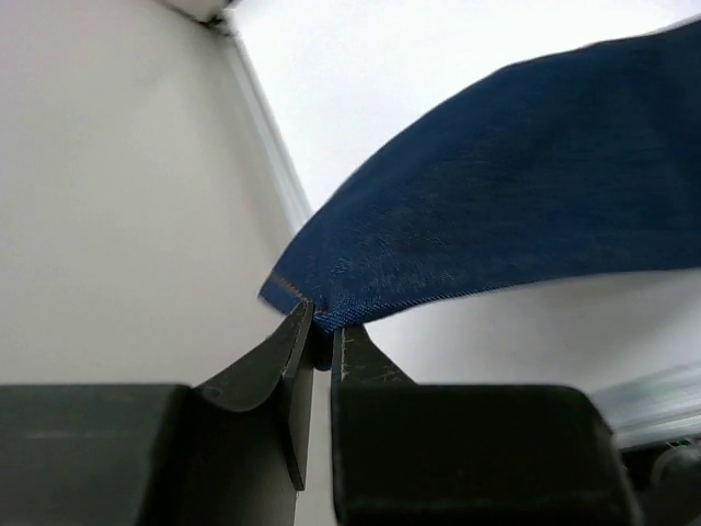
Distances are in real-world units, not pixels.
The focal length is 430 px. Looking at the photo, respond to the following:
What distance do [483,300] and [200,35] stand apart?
1.906ft

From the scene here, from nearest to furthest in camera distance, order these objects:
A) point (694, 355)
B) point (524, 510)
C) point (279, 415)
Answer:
point (524, 510)
point (279, 415)
point (694, 355)

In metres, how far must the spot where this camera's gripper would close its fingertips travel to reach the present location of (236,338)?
0.329

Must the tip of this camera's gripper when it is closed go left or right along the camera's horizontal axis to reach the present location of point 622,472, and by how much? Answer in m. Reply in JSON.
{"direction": "right", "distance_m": 0.025}

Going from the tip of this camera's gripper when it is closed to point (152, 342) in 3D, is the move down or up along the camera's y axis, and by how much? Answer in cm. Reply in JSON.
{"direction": "down", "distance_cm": 4.9}

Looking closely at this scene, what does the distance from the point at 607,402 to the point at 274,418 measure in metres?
0.428

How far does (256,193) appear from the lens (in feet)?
1.979

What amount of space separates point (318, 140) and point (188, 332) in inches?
11.57

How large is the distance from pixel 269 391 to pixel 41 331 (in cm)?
30.6

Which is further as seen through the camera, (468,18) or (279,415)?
(468,18)

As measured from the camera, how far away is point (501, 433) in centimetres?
3.2

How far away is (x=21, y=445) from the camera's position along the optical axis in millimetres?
31

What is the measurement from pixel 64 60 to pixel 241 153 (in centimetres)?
23.4

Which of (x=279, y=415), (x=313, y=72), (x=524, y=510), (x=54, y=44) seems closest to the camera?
(x=524, y=510)

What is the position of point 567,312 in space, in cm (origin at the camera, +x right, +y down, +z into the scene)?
(21.8, 4.4, 41.3)

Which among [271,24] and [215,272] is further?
[271,24]

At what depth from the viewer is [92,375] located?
1.049 ft

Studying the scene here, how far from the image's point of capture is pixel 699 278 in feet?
1.178

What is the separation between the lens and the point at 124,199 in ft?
1.359

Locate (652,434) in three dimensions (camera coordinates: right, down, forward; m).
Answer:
(0.278, 0.150, 0.381)

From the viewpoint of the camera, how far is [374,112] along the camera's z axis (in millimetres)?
514

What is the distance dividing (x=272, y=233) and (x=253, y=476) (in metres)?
0.543

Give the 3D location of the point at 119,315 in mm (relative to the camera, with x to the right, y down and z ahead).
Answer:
(-187, 40, 359)

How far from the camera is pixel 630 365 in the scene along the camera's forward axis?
0.387 meters

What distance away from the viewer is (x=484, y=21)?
444mm

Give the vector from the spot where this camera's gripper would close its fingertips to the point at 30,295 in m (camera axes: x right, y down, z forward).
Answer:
(-0.221, 0.004, 0.159)

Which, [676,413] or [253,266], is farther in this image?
[253,266]
